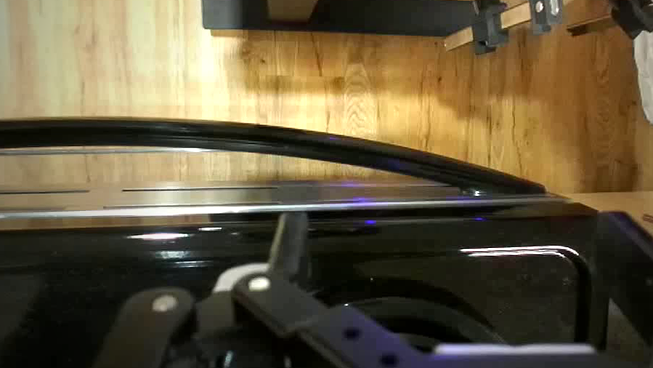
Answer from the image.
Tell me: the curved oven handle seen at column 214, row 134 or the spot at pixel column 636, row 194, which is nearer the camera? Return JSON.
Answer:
{"answer": "curved oven handle seen at column 214, row 134"}
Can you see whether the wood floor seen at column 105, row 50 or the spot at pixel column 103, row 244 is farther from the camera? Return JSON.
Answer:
{"answer": "wood floor seen at column 105, row 50"}
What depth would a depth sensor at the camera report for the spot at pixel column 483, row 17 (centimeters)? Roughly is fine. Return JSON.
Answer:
{"answer_cm": 53}
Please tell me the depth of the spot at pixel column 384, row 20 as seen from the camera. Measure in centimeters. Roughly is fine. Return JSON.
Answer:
{"answer_cm": 117}
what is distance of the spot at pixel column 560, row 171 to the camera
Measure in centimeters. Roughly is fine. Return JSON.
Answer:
{"answer_cm": 132}
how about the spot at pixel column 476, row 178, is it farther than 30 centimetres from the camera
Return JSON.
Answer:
{"answer": true}
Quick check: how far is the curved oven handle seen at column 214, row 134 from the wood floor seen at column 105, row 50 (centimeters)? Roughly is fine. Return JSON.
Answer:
{"answer_cm": 84}
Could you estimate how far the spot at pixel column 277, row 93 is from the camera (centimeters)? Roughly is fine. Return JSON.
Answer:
{"answer_cm": 119}
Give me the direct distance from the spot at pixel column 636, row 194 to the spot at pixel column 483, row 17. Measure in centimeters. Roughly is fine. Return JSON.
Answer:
{"answer_cm": 99}
